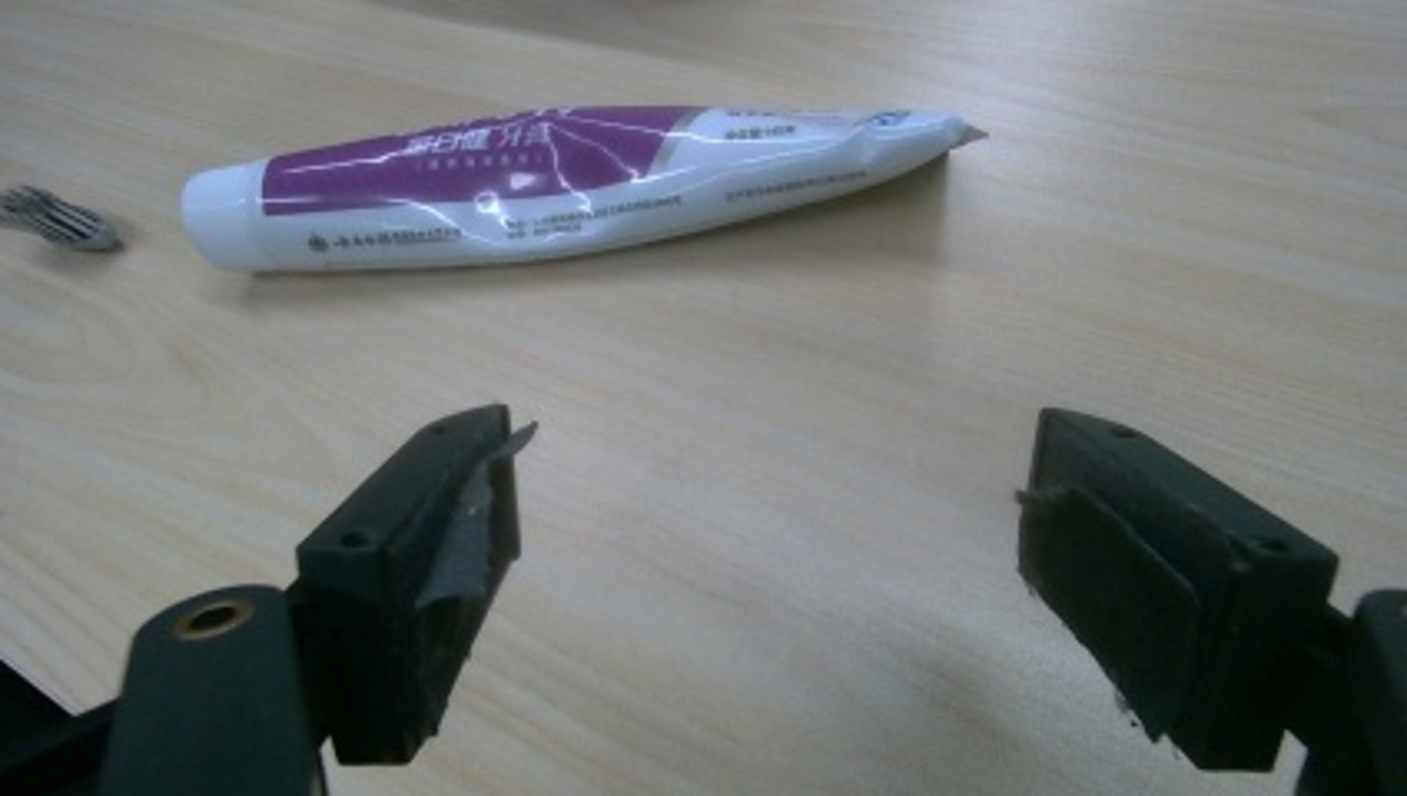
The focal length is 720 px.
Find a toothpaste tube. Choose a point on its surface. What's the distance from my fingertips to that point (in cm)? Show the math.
Where the fingertips would meet: at (759, 439), depth ≈ 11.2 cm
Toothpaste tube: at (569, 180), depth ≈ 17.9 cm
Forward = object depth - fingertip depth = 17.9 - 11.2 = 6.7 cm
Right of the fingertips ≈ -4.2 cm
Down from the fingertips ≈ -6.0 cm
Distance = sqrt(forward^2 + right^2 + down^2) = sqrt(6.7^2 + (-4.2)^2 + (-6.0)^2) = 9.9 cm
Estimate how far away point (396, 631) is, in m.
0.06
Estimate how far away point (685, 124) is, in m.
0.17
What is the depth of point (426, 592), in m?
0.07
